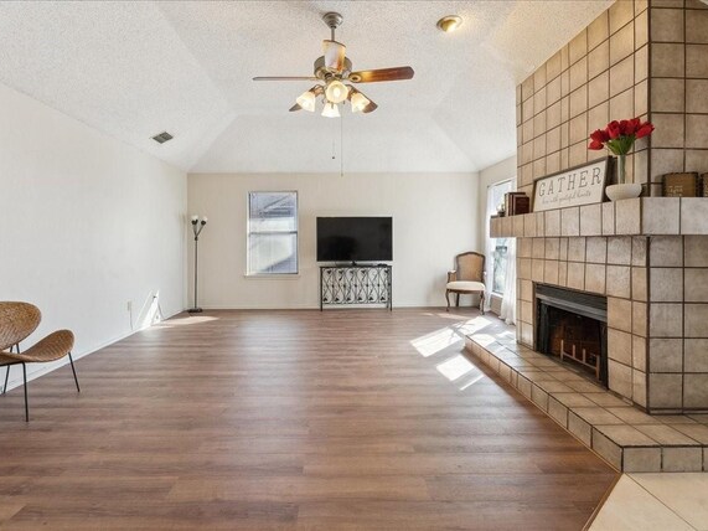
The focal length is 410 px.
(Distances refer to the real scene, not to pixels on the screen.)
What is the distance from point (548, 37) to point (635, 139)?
1382mm

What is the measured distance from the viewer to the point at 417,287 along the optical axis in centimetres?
745

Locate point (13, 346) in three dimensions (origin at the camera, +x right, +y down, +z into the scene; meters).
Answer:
(-2.57, 0.61, 2.96)

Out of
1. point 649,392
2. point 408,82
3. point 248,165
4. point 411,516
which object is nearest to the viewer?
point 411,516

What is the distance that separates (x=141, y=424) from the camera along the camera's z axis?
2503mm

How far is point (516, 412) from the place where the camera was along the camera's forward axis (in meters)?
2.75

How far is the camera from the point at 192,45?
12.3 ft

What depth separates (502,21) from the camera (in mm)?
3492

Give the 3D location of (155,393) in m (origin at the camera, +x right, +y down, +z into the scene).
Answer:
(-1.52, 0.98, 3.05)

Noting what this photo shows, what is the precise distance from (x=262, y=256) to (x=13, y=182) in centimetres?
442

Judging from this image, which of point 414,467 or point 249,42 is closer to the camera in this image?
point 414,467

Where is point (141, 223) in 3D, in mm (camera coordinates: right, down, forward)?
(-2882, -563, 5403)

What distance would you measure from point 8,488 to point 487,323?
211 inches

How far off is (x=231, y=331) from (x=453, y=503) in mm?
4096

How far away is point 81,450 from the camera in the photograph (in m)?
2.17

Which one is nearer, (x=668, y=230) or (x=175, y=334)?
(x=668, y=230)

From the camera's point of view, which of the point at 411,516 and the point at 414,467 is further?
the point at 414,467

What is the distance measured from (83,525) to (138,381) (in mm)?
1885

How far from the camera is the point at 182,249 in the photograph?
701 cm

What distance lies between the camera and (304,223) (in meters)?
7.34

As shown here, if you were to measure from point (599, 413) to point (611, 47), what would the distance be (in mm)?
2335

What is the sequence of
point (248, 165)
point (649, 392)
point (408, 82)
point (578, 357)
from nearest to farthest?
point (649, 392) → point (578, 357) → point (408, 82) → point (248, 165)

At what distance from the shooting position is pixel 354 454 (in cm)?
217
